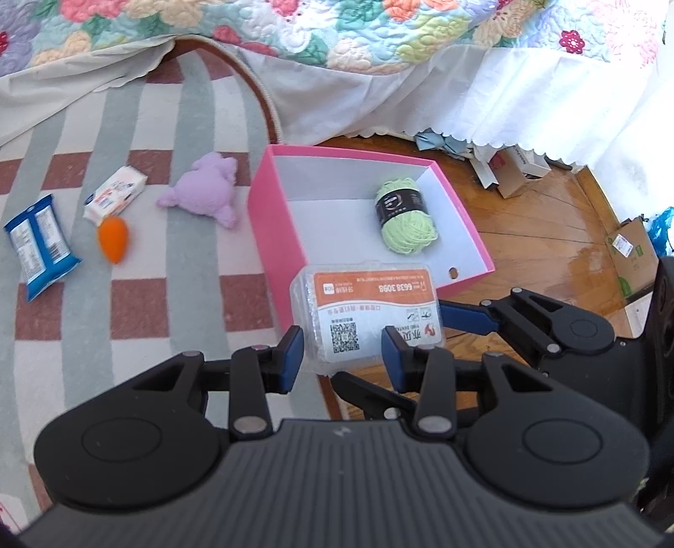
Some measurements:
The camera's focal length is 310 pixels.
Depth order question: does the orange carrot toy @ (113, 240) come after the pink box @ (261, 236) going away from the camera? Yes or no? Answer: No.
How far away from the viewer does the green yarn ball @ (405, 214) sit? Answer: 444mm.
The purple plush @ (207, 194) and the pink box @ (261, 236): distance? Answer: 86mm.
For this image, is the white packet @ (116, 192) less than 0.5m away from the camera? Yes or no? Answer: Yes.
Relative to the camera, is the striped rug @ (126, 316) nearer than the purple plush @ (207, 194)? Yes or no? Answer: Yes.
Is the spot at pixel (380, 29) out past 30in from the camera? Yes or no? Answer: No.
